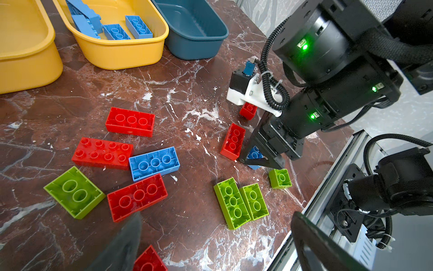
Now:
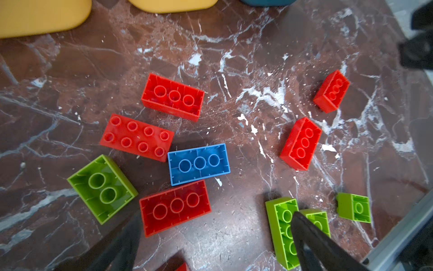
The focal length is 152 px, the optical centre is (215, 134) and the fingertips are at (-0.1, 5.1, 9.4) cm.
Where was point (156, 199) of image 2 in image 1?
[121, 192]
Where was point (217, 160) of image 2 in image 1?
[169, 158]
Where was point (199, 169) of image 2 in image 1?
[155, 167]
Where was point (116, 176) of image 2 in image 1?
[86, 179]
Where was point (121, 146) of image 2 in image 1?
[90, 158]
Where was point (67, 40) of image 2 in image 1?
[41, 93]
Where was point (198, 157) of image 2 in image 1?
[154, 158]
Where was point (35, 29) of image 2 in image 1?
[13, 88]
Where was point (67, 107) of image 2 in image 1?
[41, 140]
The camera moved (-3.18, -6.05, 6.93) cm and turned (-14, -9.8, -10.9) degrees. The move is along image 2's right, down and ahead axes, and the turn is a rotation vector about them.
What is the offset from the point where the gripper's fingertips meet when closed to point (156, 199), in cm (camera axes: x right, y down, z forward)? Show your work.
Match in image 1: (121, 192)
Lens distortion: small
Without the rotation = (121, 192) rotated by (14, 9.8, 10.9) degrees = (152, 136)
Parallax in y = 136 - 199 = -63 px
Pixels from centre = 136 - 134 = 2 px
Depth = (focal length * move down - pixels from centre * move ahead) / parallax = (152 * (-6.05) - 2 * 6.93) / (-63) = (-919.6 - 13.86) / (-63) = -933.46 / (-63) = 14.8 cm
Right of the camera ~ -5.8 cm
Down from the camera ~ 5.9 cm
From the fingertips = (right, down, depth) - fingertips = (-5.8, 5.9, 14.8) - (-0.1, 5.1, 9.4) = (-5.7, 0.8, 5.4) cm
Between the fingers? no
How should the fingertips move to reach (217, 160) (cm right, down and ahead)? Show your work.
Match in image 1: (169, 158)
Lens distortion: small
Without the rotation = (169, 158) rotated by (14, 9.8, 10.9) degrees = (196, 114)
Parallax in y = 114 - 160 = -46 px
Pixels from centre = 114 - 134 = -20 px
Depth = (focal length * move down - pixels from centre * move ahead) / parallax = (152 * (-6.05) - (-20) * 6.93) / (-46) = (-919.6 - (-138.6)) / (-46) = -781 / (-46) = 17.0 cm
Right of the camera ~ 0.2 cm
Down from the camera ~ 2.7 cm
From the fingertips = (right, down, depth) - fingertips = (0.2, 2.7, 17.0) - (-0.1, 5.1, 9.4) = (0.3, -2.4, 7.6) cm
Between the fingers? no
